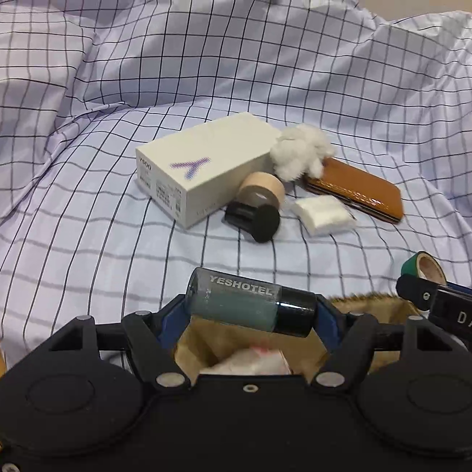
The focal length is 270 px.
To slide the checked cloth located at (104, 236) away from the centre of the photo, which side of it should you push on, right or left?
right
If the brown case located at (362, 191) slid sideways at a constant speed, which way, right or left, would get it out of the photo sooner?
right
